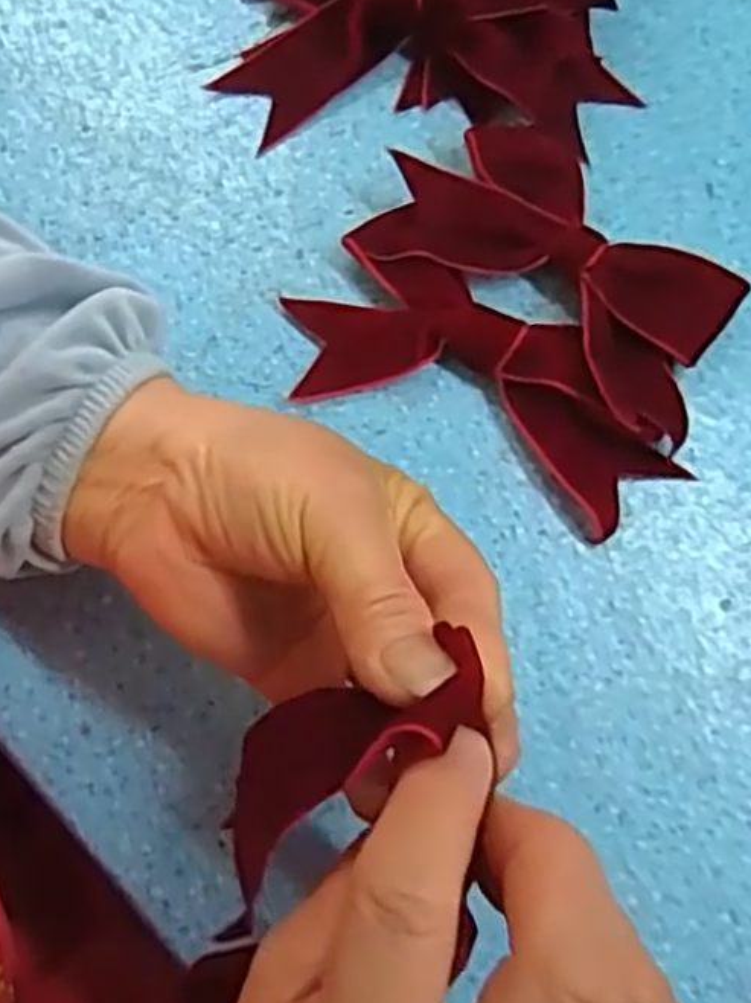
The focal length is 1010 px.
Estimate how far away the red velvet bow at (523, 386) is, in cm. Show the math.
Endpoints: (295, 299), (678, 478)
Real span ≈ 14.9 cm
Span in pixels = √((678 − 295)² + (478 − 299)²) = 423 px
Depth = focal length × real span / span in pixels = 1010 × 14.9 / 423 = 35.6 cm
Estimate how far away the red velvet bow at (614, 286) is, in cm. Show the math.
Endpoints: (398, 154), (701, 356)
Real span ≈ 13.3 cm
Span in pixels = √((701 − 398)² + (356 − 154)²) = 364 px
Depth = focal length × real span / span in pixels = 1010 × 13.3 / 364 = 36.9 cm
